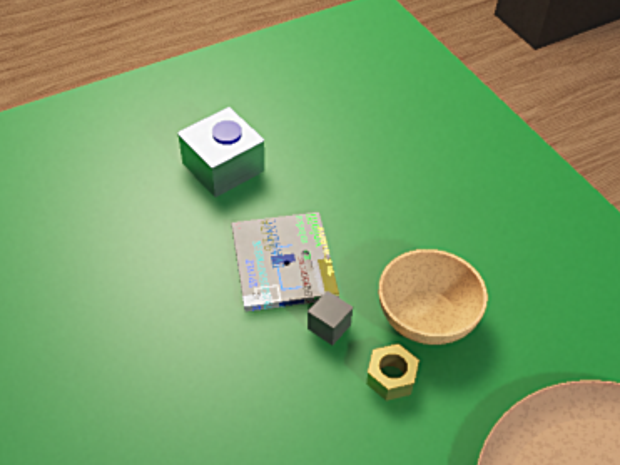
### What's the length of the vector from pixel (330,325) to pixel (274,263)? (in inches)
4

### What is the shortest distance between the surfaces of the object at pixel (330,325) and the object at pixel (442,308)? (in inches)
1

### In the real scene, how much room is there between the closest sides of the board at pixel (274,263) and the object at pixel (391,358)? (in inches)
3

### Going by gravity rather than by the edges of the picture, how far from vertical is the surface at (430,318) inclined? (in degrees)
90

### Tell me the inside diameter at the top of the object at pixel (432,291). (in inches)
3

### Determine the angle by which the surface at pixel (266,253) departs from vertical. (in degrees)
90

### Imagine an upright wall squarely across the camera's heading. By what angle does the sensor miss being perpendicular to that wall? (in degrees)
40

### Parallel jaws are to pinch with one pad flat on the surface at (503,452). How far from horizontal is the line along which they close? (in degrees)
67

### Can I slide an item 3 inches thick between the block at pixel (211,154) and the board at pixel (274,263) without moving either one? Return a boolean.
False

